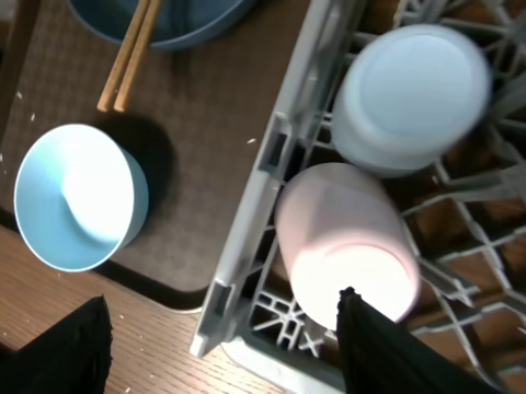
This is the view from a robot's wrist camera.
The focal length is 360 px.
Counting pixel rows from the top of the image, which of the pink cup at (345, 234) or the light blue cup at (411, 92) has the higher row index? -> the pink cup
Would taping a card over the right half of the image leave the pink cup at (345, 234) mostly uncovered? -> no
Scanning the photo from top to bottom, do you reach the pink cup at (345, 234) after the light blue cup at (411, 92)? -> yes
